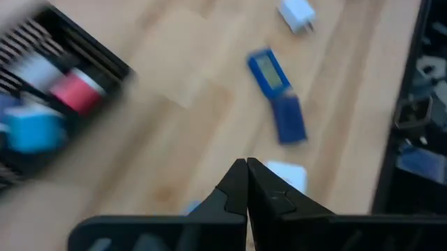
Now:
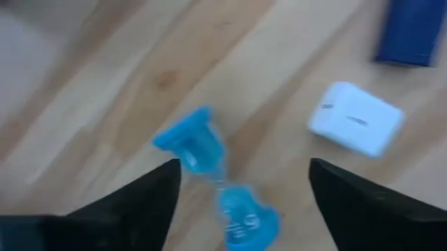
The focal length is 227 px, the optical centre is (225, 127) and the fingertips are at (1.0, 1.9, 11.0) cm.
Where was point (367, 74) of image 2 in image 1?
[279, 152]
